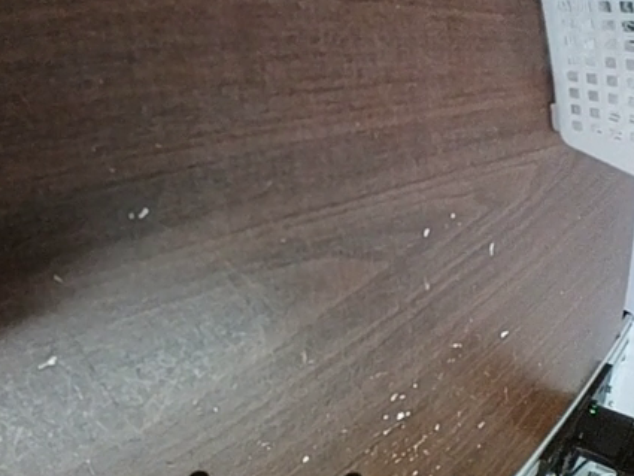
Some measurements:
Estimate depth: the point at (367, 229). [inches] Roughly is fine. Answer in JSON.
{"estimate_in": 8}
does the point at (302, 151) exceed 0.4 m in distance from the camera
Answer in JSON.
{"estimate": false}
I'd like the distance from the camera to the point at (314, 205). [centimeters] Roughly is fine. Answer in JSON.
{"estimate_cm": 17}
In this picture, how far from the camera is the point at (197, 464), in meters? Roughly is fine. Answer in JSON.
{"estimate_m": 0.16}
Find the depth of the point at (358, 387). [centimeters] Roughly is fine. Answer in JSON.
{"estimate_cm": 21}
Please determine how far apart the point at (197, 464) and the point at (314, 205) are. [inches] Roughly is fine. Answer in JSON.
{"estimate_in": 4}
